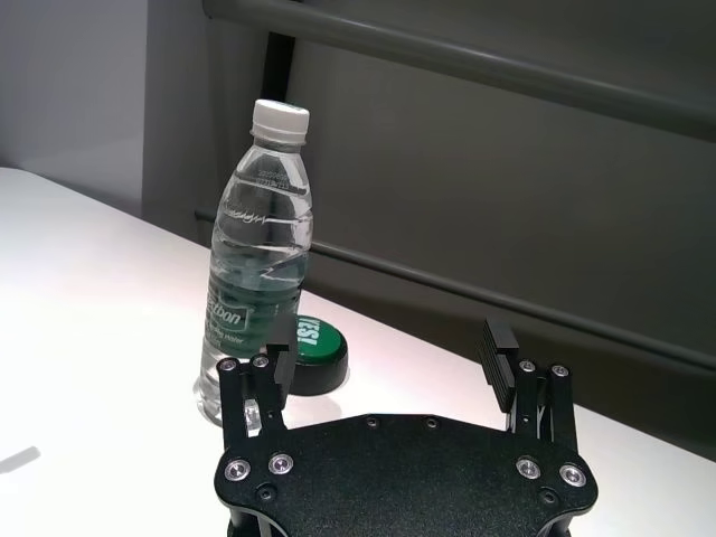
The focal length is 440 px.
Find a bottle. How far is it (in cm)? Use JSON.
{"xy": [264, 218], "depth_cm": 23.2}
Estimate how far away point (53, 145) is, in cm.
62.1
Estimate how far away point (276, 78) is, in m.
0.889
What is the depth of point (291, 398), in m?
0.354
